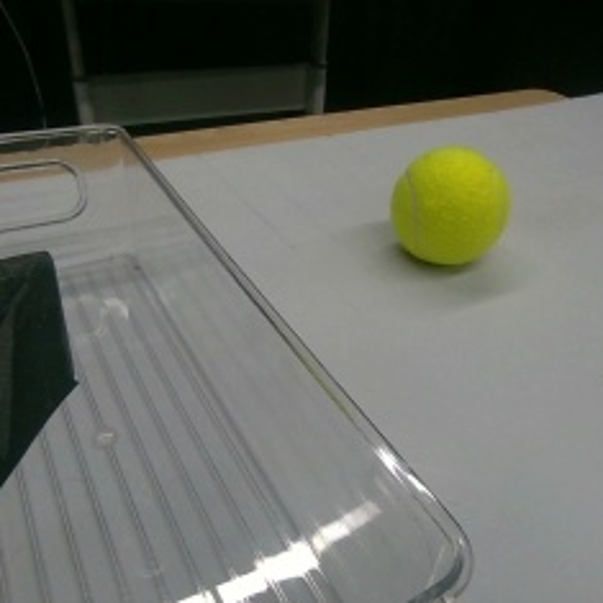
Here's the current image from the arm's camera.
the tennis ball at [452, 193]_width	6 cm
